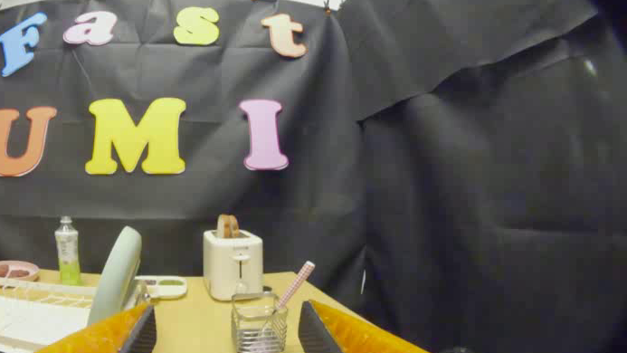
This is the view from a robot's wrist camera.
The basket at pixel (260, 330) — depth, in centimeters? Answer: approximately 33.0 cm
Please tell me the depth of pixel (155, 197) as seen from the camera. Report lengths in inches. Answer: approximately 33.3 in
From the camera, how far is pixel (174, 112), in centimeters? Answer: approximately 92.2 cm
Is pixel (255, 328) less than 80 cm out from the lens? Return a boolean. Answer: true
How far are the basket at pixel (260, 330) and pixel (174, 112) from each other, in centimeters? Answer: approximately 88.1 cm
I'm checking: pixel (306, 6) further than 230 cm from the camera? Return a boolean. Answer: false
